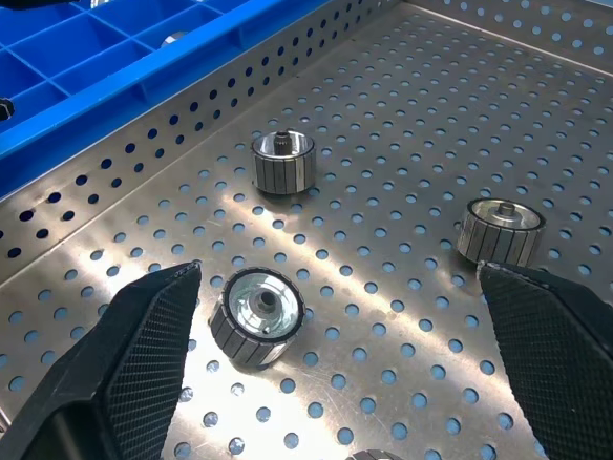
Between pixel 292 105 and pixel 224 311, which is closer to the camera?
pixel 224 311

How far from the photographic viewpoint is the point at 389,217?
0.244 meters

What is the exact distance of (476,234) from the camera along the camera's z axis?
0.674ft

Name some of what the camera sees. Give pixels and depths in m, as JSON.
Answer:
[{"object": "metal rollers", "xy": [258, 315], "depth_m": 0.177}]

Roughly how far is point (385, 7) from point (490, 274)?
0.353m

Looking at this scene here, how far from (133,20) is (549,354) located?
35.4 cm

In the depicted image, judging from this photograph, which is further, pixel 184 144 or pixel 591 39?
pixel 591 39

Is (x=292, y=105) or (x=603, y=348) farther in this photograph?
(x=292, y=105)

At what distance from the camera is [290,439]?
0.567 feet

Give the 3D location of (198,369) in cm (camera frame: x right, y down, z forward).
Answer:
(-4.9, 6.4, 18.8)

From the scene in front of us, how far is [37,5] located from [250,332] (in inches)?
7.05

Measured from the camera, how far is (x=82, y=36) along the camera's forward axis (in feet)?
0.952

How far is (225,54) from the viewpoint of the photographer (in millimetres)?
261

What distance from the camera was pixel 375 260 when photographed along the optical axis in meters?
0.226

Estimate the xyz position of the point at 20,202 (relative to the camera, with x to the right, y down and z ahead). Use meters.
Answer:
(-0.139, -0.014, 0.195)

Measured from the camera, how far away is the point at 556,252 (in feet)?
0.762

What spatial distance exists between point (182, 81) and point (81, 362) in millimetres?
218

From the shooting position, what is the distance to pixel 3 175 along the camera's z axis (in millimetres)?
188
